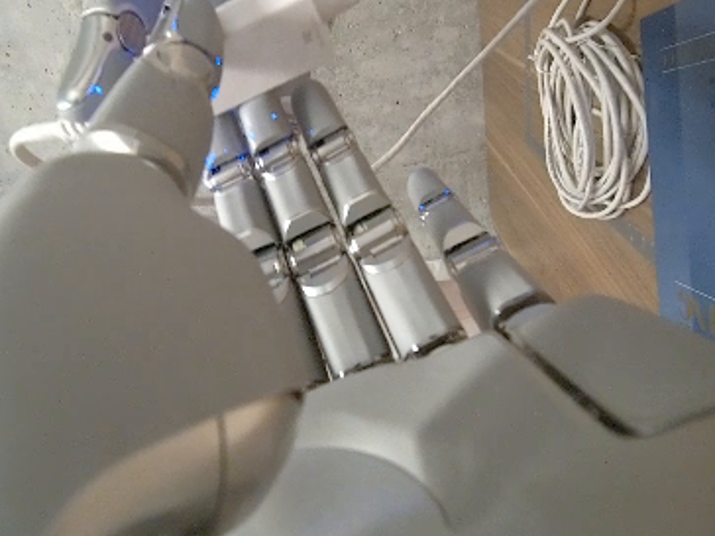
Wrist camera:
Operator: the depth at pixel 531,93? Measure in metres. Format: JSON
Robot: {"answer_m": 0.601}
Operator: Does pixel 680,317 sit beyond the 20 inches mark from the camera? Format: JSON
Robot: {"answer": false}
